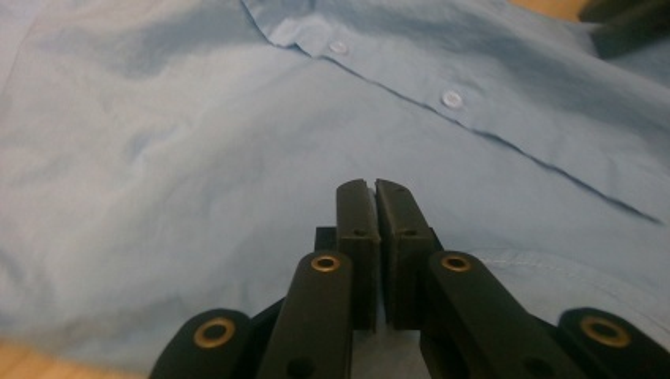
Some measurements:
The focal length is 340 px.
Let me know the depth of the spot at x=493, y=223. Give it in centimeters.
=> around 15.8 centimeters
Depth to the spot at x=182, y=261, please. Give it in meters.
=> around 0.147 meters
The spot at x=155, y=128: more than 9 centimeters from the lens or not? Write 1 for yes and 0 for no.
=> 1
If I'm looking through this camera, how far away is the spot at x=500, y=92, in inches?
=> around 7.7 inches
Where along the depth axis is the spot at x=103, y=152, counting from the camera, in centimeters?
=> around 17.5 centimeters
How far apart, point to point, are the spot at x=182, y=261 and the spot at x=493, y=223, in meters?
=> around 0.140 meters
